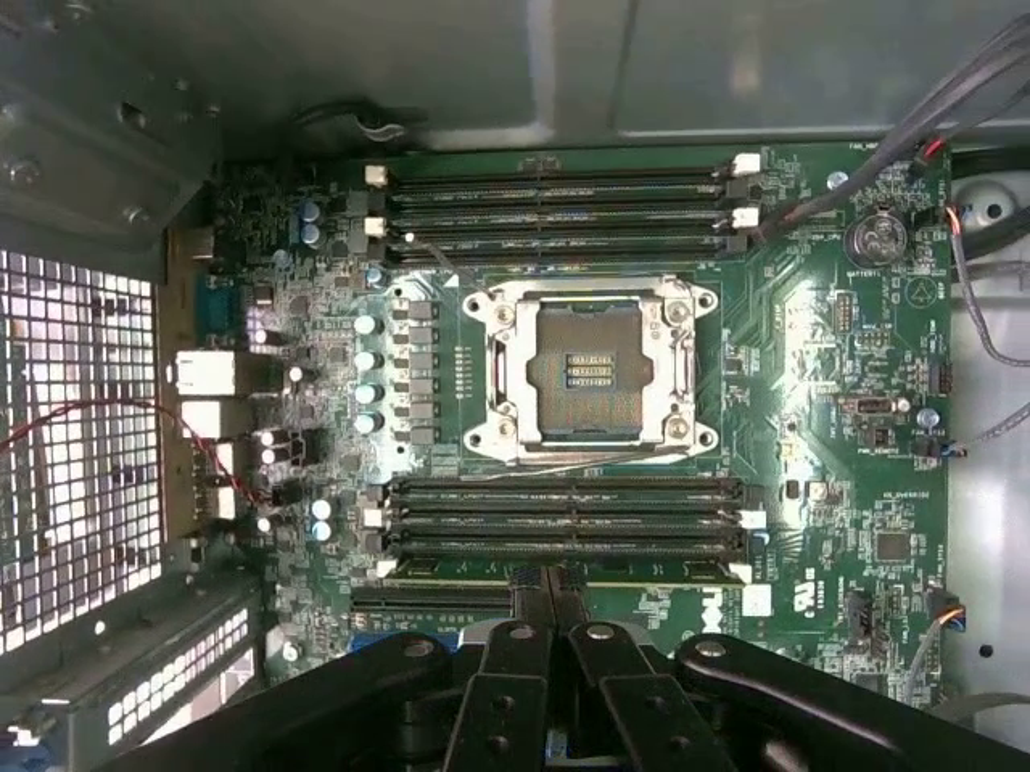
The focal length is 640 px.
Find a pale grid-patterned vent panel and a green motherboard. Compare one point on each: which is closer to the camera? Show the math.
Pale grid-patterned vent panel: pixel (73, 435), depth ≈ 19.9 cm
Green motherboard: pixel (805, 402), depth ≈ 25.6 cm
Comparison: 19.9 < 25.6
Answer: pale grid-patterned vent panel
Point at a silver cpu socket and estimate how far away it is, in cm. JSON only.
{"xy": [588, 367], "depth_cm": 26.0}
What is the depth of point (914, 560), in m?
0.254
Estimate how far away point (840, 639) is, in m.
0.258
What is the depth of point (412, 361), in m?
0.262
